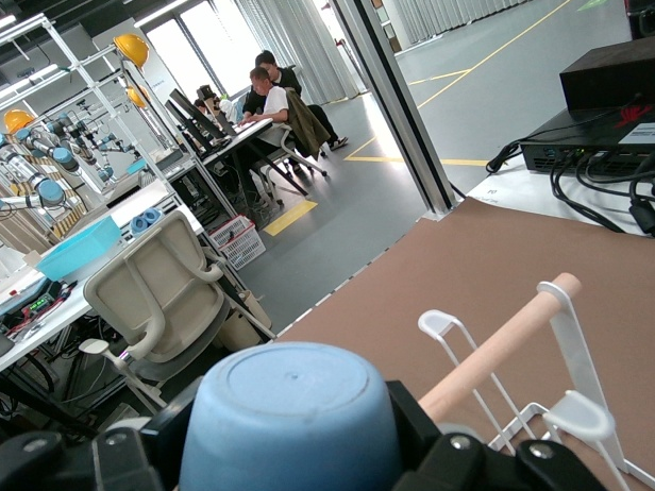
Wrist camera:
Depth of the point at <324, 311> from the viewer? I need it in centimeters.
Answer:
approx. 63.1 cm
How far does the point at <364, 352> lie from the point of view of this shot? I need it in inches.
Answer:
approx. 20.3 in
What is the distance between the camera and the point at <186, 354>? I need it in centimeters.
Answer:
approx. 151.3 cm
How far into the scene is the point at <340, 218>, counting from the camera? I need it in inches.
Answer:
approx. 113.8 in
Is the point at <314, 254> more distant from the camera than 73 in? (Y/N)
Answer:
Y
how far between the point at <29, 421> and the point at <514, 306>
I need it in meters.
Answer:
approx. 2.508 m
